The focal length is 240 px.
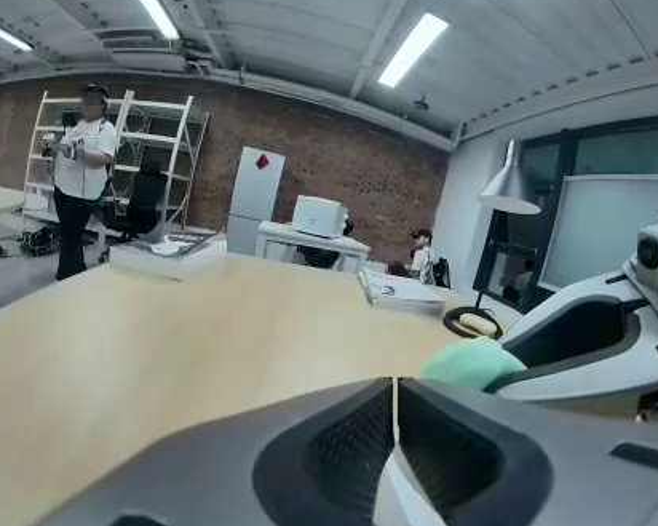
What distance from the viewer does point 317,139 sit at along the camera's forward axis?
3.545 metres

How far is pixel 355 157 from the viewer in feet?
11.981

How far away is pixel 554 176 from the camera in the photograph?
1.800 m

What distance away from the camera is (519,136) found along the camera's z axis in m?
2.324

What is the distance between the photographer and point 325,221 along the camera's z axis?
1730 millimetres

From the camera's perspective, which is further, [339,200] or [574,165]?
[339,200]

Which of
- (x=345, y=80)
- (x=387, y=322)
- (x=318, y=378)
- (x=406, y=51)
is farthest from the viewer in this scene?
(x=345, y=80)

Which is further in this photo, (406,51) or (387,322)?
(406,51)

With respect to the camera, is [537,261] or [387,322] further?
[537,261]

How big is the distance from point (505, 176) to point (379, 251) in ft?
11.953

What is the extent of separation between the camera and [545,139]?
79.06 inches

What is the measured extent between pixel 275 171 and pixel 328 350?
302.1 centimetres

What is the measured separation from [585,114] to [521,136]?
3.432ft

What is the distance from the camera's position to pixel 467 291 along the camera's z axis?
118.28 inches

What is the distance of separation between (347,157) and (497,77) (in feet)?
7.858

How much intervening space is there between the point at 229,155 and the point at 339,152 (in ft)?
5.501

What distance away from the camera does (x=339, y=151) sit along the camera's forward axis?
11.850 ft

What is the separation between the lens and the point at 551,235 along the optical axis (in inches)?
73.87

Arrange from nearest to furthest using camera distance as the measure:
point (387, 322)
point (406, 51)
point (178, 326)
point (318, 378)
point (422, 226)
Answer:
point (318, 378) → point (178, 326) → point (387, 322) → point (406, 51) → point (422, 226)

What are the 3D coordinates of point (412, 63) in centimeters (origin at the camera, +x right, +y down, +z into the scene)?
(68.8, -192.6, 179.9)

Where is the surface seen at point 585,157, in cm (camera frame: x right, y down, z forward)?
(269.4, -119.7, 153.5)

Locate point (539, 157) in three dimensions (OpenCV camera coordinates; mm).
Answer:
(2583, -1389, 2144)

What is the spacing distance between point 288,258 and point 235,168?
1572 millimetres
